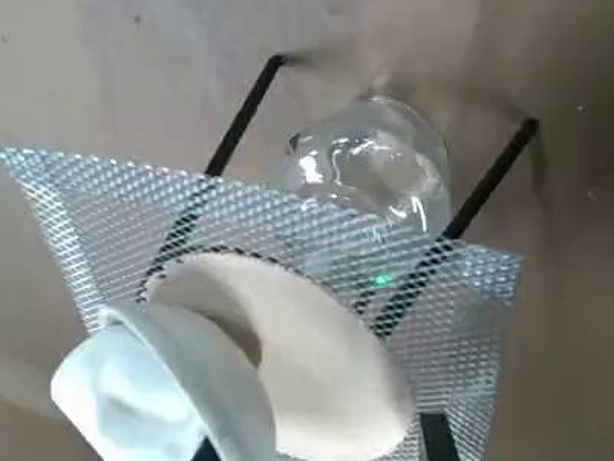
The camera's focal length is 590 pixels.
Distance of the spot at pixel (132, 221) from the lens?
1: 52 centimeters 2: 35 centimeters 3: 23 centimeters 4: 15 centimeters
4
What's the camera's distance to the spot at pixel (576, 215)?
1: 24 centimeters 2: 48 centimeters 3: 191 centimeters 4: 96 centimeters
1
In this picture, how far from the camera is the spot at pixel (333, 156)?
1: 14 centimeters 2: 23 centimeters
2
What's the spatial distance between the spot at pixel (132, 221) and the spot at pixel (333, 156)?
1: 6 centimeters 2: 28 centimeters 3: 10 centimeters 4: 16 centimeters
3
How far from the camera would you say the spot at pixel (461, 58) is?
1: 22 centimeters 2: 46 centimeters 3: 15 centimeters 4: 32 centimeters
1
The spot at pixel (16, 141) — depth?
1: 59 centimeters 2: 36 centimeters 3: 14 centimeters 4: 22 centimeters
2
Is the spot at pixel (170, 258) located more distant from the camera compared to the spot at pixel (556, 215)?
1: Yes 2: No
2
